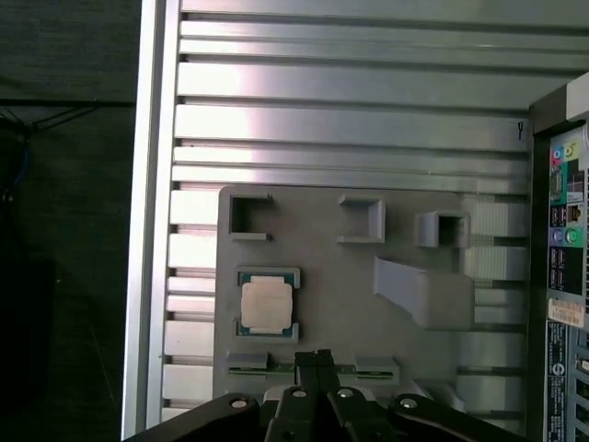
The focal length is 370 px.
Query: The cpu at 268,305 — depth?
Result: It's 311 millimeters away.
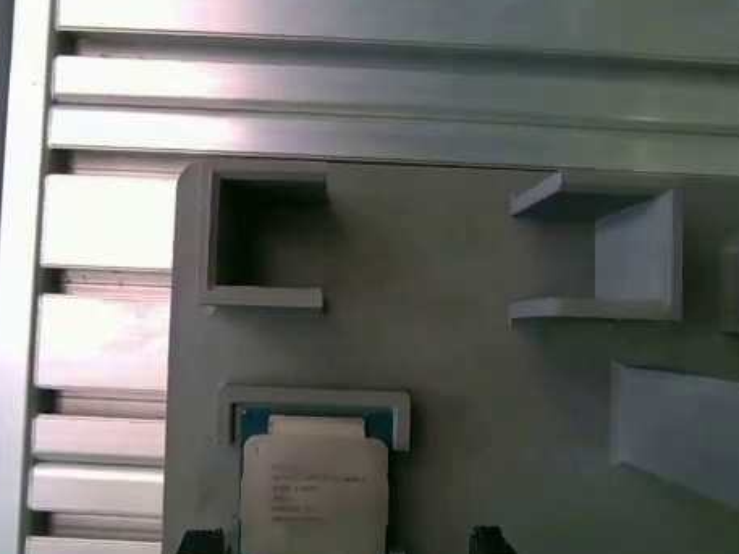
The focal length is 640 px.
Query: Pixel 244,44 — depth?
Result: It's 215 millimeters away.
